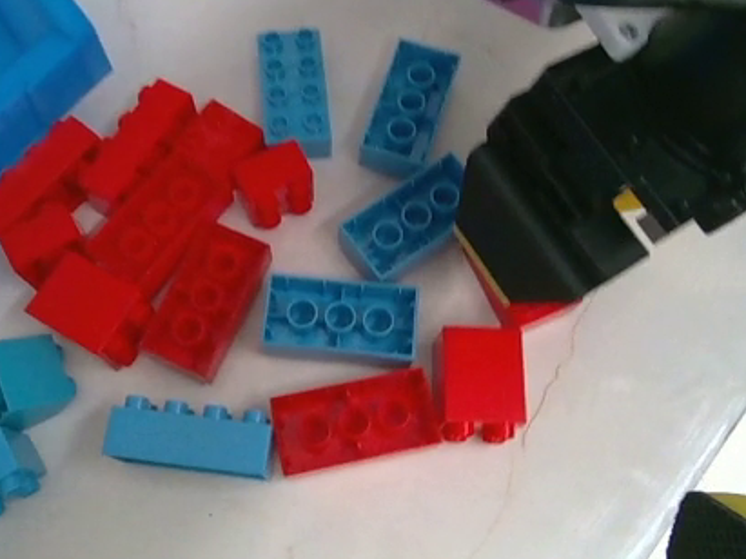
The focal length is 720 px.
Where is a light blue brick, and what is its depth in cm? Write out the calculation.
Position in the image: (175, 438)
Endpoints: (108, 425), (270, 446)
Size in the image = √((270 − 108)² + (446 − 425)²) = 163 px
Actual size ≈ 6.3 cm
Depth = focal length × actual size ÷ size in the image = 720 × 6.3 ÷ 163 = 27.8 cm
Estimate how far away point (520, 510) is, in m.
0.292
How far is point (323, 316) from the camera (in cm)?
30.7
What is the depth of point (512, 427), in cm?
28.4
